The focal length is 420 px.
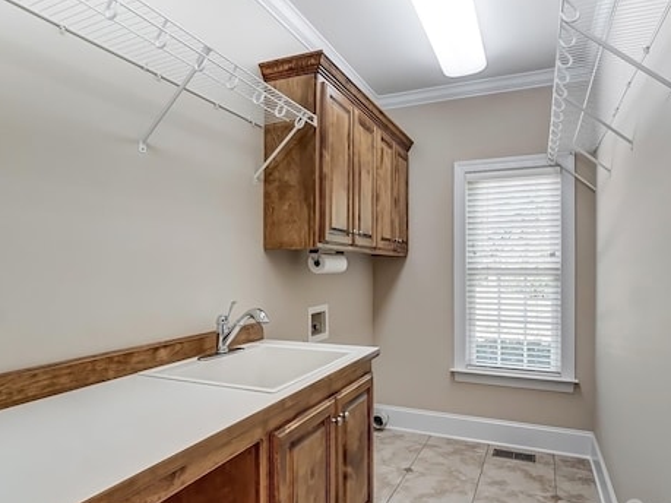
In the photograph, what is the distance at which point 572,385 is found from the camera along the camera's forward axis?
113 inches

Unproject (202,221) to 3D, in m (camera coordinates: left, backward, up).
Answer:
(0.55, -1.81, 0.13)

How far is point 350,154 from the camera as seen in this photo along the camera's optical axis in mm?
2362

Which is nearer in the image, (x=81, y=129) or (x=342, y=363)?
(x=81, y=129)

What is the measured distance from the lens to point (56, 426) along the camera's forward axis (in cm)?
101

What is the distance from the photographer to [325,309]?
108 inches

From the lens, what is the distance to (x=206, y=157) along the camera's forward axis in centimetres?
183

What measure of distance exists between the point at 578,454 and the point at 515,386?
583 millimetres

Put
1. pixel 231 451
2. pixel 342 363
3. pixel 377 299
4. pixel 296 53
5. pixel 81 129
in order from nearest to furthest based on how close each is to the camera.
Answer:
pixel 231 451, pixel 81 129, pixel 342 363, pixel 296 53, pixel 377 299

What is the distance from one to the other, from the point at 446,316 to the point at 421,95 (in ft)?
5.91

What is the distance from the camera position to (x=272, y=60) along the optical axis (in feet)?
7.14

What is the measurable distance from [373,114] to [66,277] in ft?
6.48

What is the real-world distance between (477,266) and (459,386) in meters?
0.95

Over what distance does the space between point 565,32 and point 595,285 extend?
1.97 meters

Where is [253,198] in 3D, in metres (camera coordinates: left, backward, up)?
(0.39, -2.10, 0.26)

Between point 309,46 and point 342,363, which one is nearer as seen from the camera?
point 342,363

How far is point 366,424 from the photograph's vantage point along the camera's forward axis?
70.1 inches

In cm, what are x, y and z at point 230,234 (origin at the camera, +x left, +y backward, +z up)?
(47, -196, 8)

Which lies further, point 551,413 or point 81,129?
point 551,413

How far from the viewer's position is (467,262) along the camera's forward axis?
3233 millimetres

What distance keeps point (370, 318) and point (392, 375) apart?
1.66ft

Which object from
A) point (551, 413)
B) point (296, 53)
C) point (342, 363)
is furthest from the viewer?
point (551, 413)

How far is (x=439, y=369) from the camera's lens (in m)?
3.31
